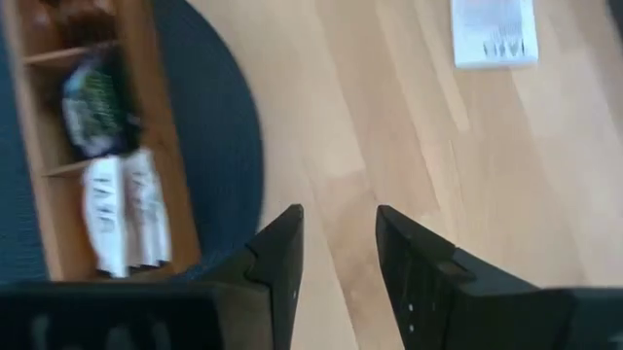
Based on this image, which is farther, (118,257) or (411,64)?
(411,64)

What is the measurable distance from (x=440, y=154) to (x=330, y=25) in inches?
5.60

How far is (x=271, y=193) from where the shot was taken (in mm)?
255

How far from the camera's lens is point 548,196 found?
0.26 metres

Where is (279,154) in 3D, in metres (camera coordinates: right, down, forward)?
(-0.026, -0.017, 0.258)

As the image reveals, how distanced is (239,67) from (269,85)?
0.03 m

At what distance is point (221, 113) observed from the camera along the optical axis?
258 mm

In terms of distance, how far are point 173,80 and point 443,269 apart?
0.26 meters

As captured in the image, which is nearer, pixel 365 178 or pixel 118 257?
pixel 118 257

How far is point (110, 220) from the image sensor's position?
0.584ft

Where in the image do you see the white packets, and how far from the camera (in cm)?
(120,211), 17.9 cm

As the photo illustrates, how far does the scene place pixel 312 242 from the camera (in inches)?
9.93

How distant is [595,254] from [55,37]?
440 mm

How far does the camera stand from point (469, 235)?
254mm

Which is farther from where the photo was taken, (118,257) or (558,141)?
(558,141)

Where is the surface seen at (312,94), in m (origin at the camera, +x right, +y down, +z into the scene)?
(0.001, -0.067, 0.262)

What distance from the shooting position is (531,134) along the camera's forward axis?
0.26 metres

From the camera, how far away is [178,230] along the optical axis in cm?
20.5
